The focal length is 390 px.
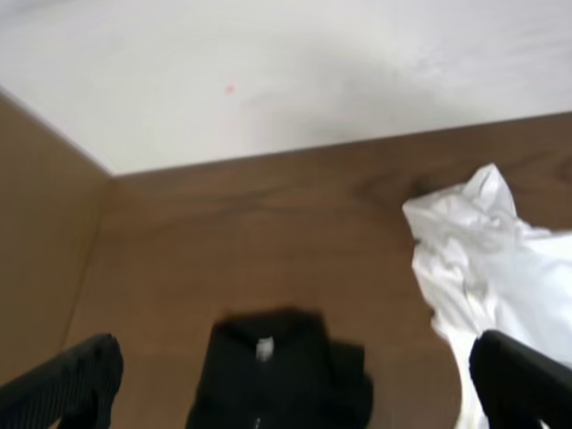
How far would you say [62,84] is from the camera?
59.2 centimetres

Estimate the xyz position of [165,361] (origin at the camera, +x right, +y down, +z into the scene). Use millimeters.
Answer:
(-188, 229, 606)

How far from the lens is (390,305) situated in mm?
535

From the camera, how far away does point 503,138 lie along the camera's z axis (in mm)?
592

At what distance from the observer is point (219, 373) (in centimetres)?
52.3

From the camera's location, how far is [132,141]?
28.11 inches

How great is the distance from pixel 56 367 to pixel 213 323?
557mm

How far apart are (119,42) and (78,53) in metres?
0.068

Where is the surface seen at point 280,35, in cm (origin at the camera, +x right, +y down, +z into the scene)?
(-0.6, -22.7, 48.9)

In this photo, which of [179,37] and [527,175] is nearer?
[179,37]

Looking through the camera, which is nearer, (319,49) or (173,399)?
(319,49)

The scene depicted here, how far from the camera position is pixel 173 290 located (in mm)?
659

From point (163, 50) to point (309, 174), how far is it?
0.976 feet

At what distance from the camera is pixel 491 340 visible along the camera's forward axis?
0.284 ft

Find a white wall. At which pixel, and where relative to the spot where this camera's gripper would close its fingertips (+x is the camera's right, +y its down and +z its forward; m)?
(306,72), offset (0.028, -0.233, 0.445)

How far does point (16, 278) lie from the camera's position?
61.8 cm

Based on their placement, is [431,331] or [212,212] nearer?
[431,331]

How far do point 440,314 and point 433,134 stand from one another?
298 millimetres
